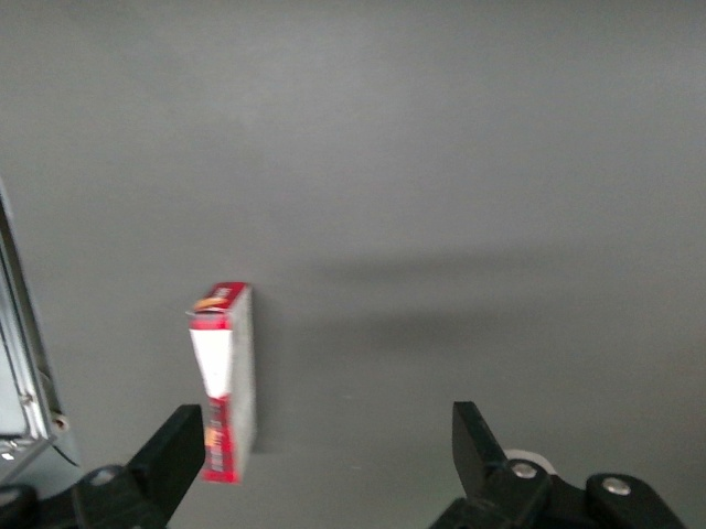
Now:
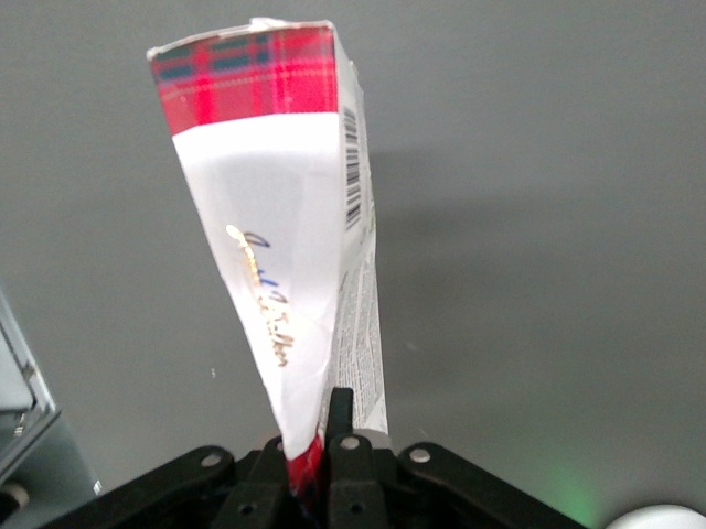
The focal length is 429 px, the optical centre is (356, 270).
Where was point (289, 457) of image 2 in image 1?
on the gripper
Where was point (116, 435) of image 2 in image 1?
[91, 461]
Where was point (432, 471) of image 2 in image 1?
on the gripper
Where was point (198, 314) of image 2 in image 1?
[169, 365]
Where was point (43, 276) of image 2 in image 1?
[53, 327]
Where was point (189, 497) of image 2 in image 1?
on the gripper
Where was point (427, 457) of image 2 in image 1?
on the gripper
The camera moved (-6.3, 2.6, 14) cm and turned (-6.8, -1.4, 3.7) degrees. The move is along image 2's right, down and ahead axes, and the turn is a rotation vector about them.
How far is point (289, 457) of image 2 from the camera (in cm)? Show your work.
Same point in image 1: it moves with the camera, so can't triangulate
Depth by eye ≈ 10.9 cm
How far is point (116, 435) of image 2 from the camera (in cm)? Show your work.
Same point in image 1: (91, 461)
Lens distortion: small
With the camera's turn undone = (91, 461) rotated by (6.8, 1.4, -3.7) degrees = (127, 416)
Shift in y = 416 − 435 = -19 px
Pixels from centre = 416 − 270 = 146 px
Depth = (focal length × move down − pixels from centre × move ahead) ÷ shift = (429 × 2.6 − 146 × 14) ÷ (-19) = (1115.4 − 2044) ÷ (-19) = -928.6 ÷ (-19) = 48.9 cm
